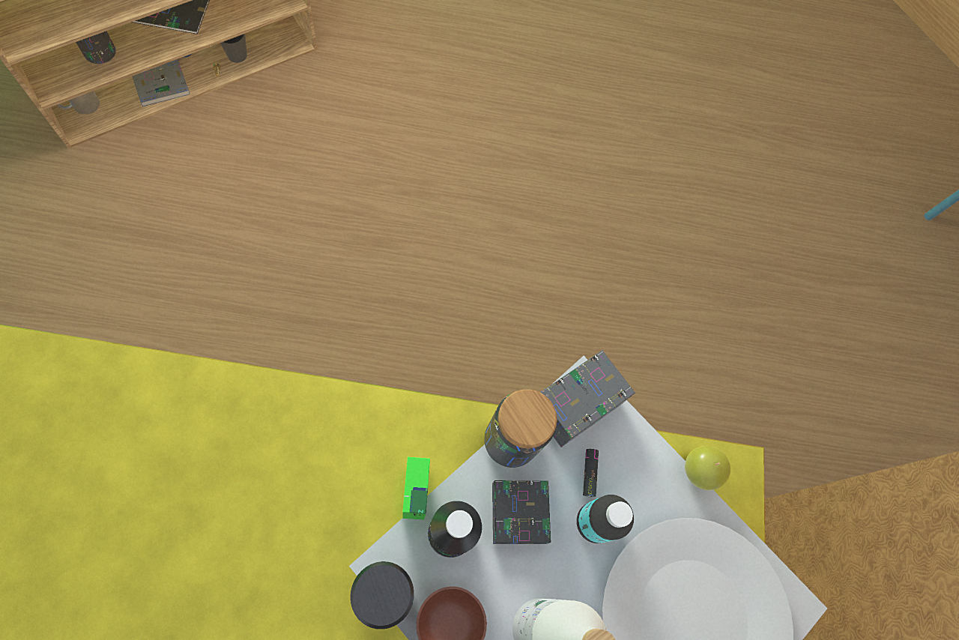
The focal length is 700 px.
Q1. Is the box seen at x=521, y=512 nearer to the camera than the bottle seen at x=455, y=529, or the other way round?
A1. The bottle

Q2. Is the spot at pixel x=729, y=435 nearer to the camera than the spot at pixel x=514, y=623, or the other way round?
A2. The spot at pixel x=514, y=623

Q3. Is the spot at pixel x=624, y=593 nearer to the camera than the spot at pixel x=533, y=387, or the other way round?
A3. The spot at pixel x=624, y=593

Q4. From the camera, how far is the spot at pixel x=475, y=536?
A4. 83.9 centimetres

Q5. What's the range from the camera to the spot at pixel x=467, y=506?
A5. 85.3 centimetres

